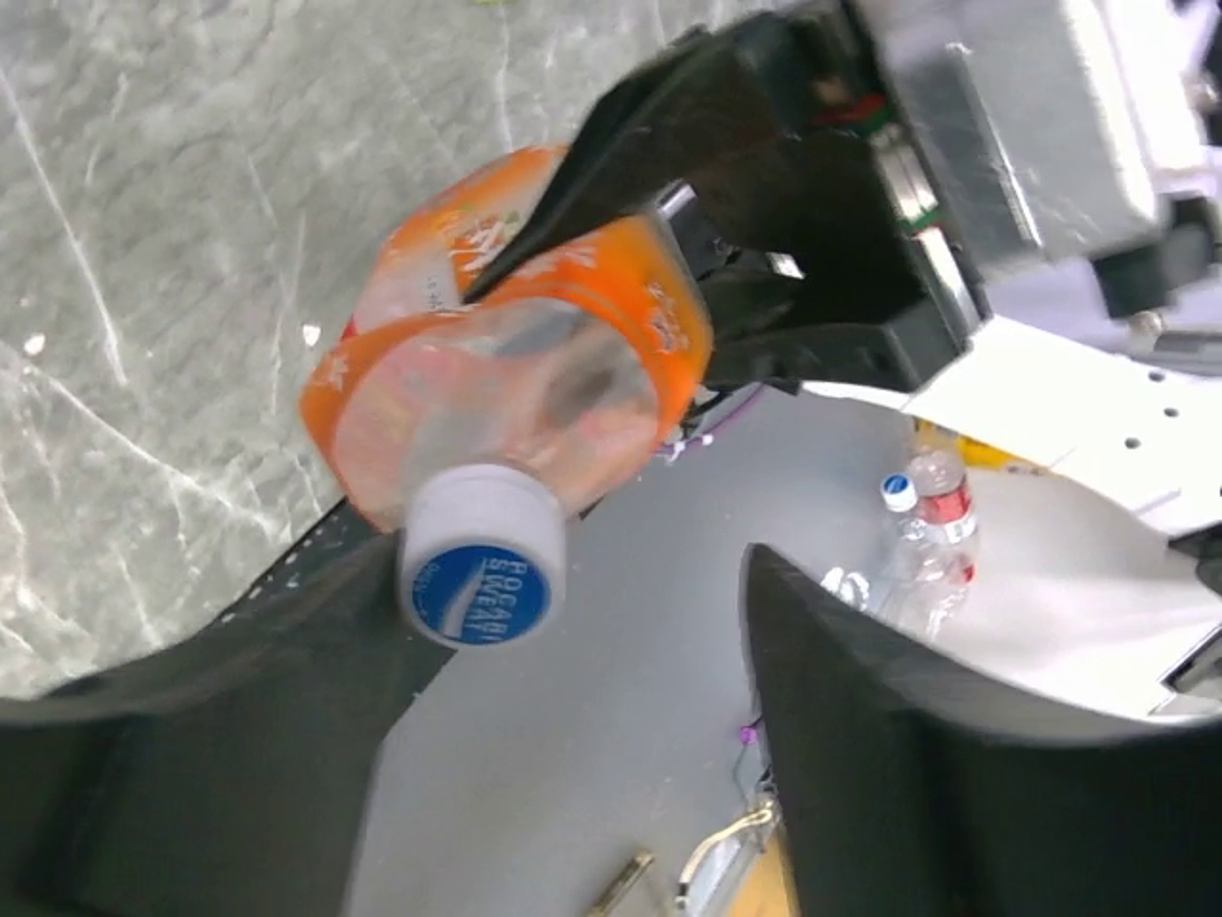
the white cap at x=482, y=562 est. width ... 2.8 centimetres
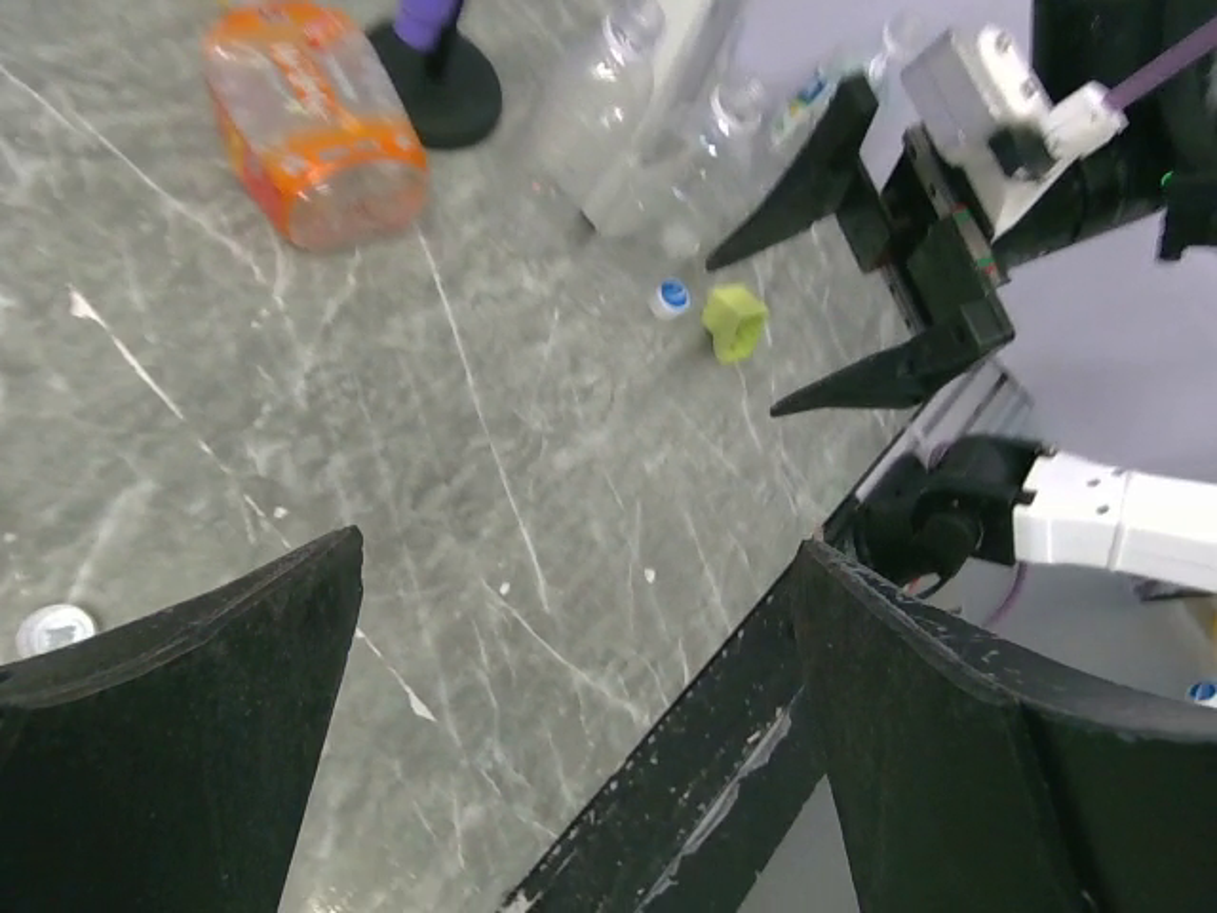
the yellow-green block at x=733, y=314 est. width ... 4.8 centimetres
